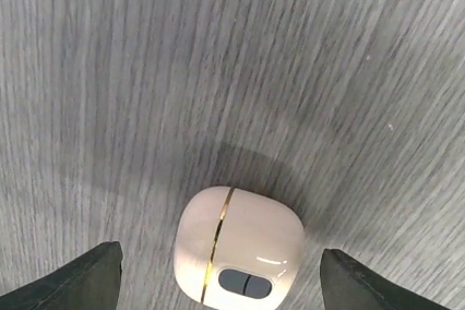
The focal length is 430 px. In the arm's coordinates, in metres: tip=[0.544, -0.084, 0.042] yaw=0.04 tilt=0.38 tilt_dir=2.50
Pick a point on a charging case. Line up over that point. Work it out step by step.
Charging case: pixel (239, 241)
Spot straight below the gripper: (219, 259)
Error right in the picture ≈ 0.008 m
Error up in the picture ≈ 0.013 m
Picture right, in the arm's axes = (cos(yaw), sin(yaw)) = (cos(0.04), sin(0.04)) = (0.999, 0.040)
Picture up, in the arm's axes = (-sin(yaw), cos(yaw)) = (-0.040, 0.999)
Move = error right × picture right + error up × picture up = 0.008 × (0.999, 0.040) + 0.013 × (-0.040, 0.999) = (0.007, 0.013) m
Goal = tip + move = (0.544, -0.084) + (0.007, 0.013) = (0.551, -0.071) m
Length of the move = √(0.007² + 0.013²) = 0.015 m
Lined up to begin with (within 0.02 m)? 0.015 < 0.02, so yes
